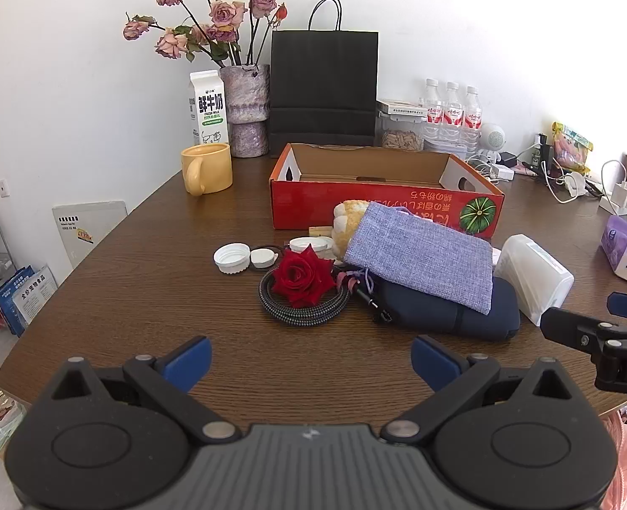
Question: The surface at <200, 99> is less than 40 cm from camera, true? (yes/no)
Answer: No

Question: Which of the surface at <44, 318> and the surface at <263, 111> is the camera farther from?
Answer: surface at <263, 111>

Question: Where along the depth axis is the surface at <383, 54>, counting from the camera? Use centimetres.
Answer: 69.5

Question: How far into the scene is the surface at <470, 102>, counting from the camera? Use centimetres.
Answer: 71.6

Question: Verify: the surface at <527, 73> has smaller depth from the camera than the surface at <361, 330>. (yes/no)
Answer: No

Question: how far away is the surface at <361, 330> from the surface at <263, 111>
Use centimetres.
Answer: 62.1

